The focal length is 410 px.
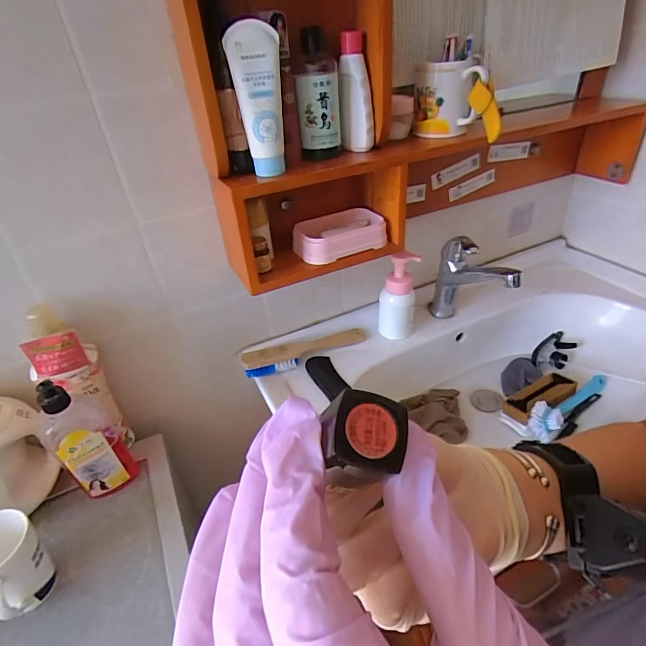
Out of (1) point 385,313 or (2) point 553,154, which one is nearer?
(1) point 385,313

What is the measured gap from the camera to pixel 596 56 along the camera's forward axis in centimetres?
73.9

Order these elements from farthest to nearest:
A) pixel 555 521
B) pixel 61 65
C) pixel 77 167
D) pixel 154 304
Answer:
pixel 154 304
pixel 77 167
pixel 61 65
pixel 555 521

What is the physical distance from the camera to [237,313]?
686mm

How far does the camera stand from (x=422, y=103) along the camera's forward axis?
613 millimetres

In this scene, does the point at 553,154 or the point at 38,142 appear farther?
the point at 553,154

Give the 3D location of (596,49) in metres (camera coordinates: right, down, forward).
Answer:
(0.485, -0.486, 0.730)

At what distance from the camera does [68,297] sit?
1.823ft

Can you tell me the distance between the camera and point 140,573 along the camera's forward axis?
49.6cm

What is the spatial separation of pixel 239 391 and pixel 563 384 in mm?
591

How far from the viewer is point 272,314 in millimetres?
718

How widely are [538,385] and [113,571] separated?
28.42 inches

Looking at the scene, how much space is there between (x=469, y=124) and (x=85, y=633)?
813 millimetres

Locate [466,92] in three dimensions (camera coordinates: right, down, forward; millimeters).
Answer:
(208, -335, 596)

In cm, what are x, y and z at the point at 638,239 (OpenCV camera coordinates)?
(64.1, -16.9, 83.2)

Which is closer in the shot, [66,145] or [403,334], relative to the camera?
[66,145]

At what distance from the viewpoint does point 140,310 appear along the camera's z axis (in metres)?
0.612

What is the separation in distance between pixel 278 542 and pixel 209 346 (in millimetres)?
632

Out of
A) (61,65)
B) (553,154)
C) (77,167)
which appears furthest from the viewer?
(553,154)

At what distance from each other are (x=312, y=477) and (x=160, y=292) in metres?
0.567

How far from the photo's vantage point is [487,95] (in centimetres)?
55.5

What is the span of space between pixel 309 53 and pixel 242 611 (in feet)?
1.909

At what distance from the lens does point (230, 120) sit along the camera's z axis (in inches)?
18.98
